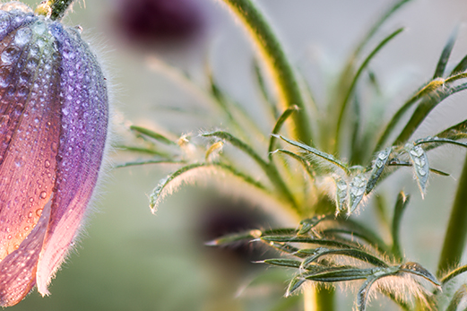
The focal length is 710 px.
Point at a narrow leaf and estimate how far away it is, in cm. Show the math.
Pixel: (356, 80)
Endpoints: (334, 140), (401, 28)
Apparent size = √((401 - 334)² + (140 - 28)²) = 131 px
Actual size ≈ 1.9 cm
Depth = focal length × actual size / apparent size = 710 × 1.9 / 131 = 10.3 cm
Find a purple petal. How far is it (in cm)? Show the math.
Pixel: (73, 148)
Endpoints: (47, 293), (79, 35)
Apparent size = √((79 - 47)² + (293 - 35)²) = 260 px
Actual size ≈ 3.2 cm
Depth = focal length × actual size / apparent size = 710 × 3.2 / 260 = 8.7 cm
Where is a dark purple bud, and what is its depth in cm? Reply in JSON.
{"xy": [158, 11], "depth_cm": 17.1}
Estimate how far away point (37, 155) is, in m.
0.083
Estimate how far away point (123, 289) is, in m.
0.197
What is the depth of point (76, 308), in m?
0.194
